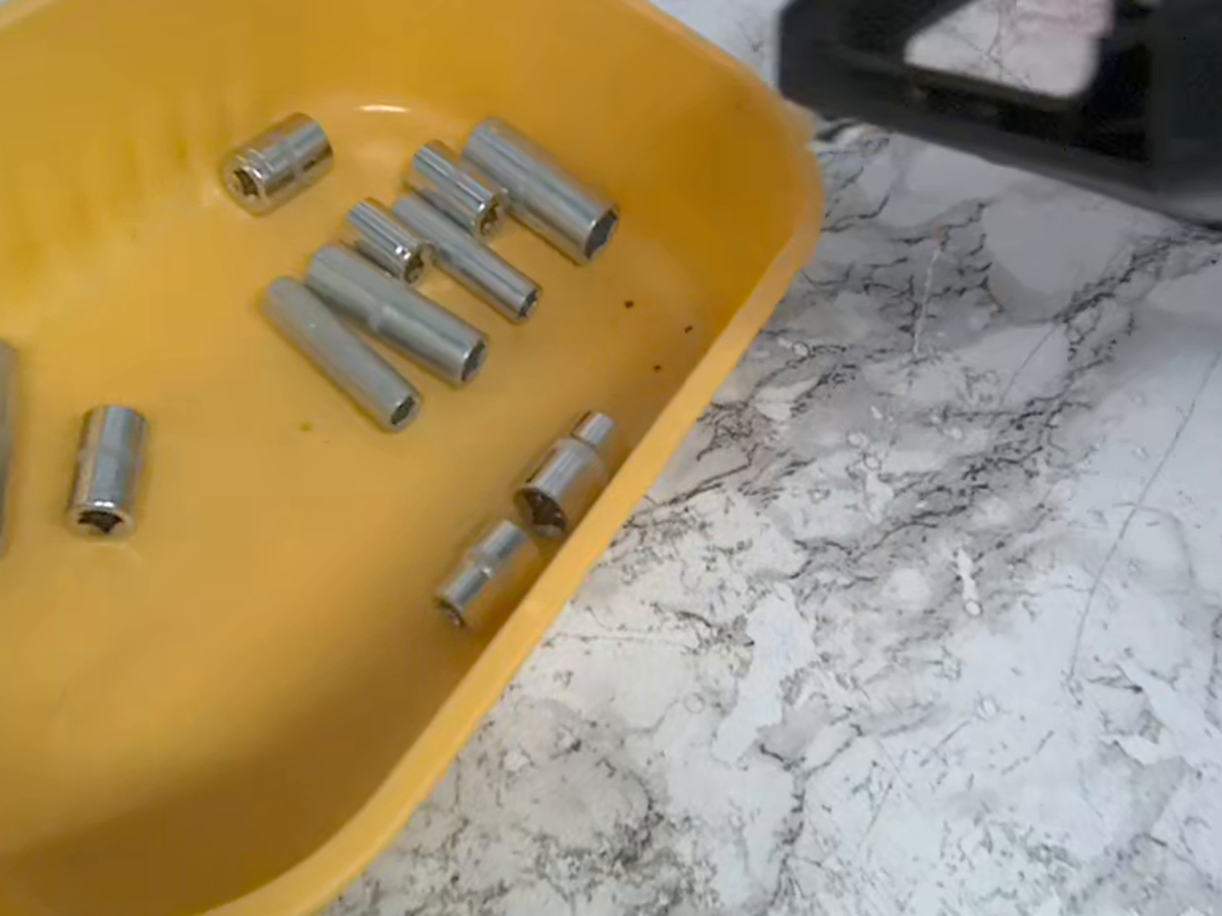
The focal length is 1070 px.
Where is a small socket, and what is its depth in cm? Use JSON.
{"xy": [104, 494], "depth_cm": 21.6}
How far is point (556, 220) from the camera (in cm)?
29.2
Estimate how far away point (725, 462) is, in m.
0.279
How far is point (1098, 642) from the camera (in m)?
0.279
